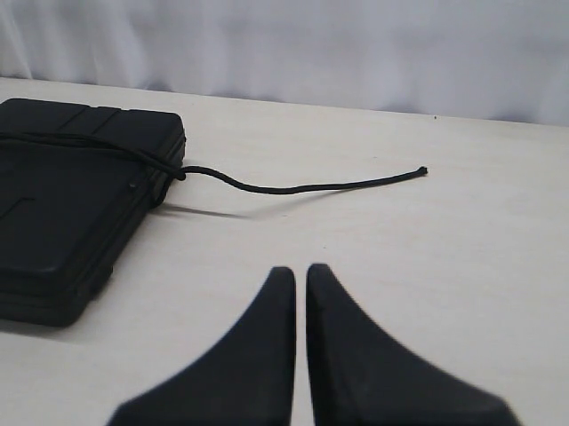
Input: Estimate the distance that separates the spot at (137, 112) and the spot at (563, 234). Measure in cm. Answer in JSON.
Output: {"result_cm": 46.4}
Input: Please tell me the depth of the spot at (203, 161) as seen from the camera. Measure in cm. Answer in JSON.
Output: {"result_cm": 53.0}
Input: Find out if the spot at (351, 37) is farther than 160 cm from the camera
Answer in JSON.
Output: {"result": false}
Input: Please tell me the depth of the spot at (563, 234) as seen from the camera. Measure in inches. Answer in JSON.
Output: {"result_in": 17.8}
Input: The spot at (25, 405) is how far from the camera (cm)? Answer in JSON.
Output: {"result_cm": 27.5}
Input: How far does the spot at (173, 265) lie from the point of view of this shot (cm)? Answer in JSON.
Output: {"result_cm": 38.0}
